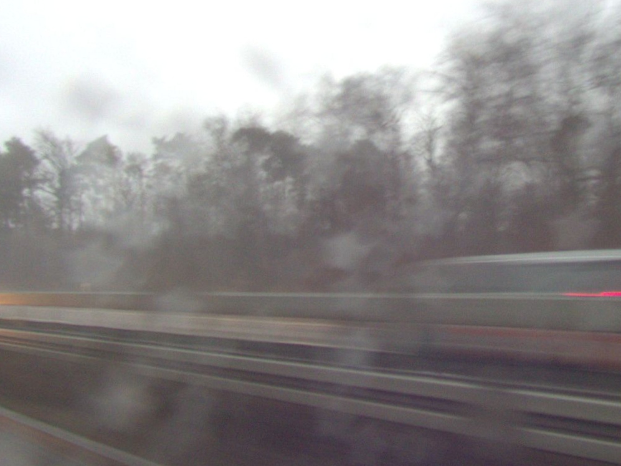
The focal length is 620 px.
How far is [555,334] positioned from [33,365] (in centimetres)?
994

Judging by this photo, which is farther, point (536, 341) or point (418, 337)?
point (418, 337)

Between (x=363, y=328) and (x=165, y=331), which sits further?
(x=165, y=331)

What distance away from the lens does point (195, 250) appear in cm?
5427

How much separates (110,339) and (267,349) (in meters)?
4.83

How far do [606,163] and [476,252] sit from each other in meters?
26.4

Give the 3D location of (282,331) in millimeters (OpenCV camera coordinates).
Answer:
(-216, 796, 5160)

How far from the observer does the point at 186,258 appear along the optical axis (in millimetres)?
61670

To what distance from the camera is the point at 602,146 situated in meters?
25.6

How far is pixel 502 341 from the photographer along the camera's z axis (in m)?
3.54

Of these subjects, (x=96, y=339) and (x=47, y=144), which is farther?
(x=47, y=144)

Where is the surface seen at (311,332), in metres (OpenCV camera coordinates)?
(0.02, 0.75, 4.82)

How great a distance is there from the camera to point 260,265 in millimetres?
52376

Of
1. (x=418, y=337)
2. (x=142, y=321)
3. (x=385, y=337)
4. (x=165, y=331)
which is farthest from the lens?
(x=142, y=321)

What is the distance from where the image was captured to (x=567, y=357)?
337 cm

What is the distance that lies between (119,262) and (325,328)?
231 feet

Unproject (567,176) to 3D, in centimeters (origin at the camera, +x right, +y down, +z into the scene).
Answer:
(1304, -280, 3035)

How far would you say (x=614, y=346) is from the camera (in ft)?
10.4

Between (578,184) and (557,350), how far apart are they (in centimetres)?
2917

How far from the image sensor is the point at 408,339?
4068 millimetres

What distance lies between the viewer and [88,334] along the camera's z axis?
916cm

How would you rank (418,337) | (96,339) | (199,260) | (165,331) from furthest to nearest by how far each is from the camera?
(199,260), (96,339), (165,331), (418,337)

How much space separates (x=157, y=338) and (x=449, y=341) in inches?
189
